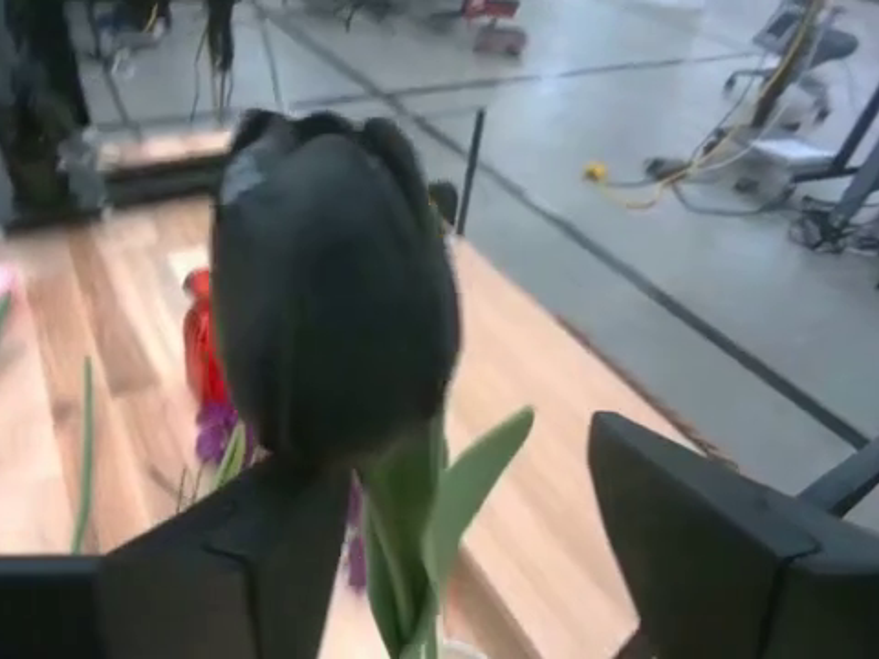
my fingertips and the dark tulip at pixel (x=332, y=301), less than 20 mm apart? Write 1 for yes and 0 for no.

0

